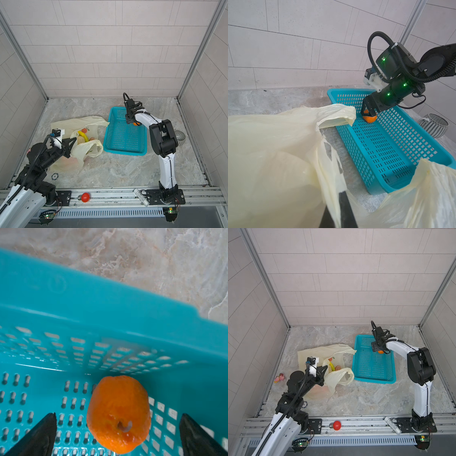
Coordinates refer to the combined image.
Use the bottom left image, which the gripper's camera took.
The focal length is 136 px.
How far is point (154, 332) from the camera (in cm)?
4.9
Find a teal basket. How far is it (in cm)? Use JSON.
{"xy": [203, 330], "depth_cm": 5.3}
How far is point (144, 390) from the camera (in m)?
0.12
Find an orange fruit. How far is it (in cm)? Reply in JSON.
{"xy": [118, 412], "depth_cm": 10.3}
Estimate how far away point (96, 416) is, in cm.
10.6
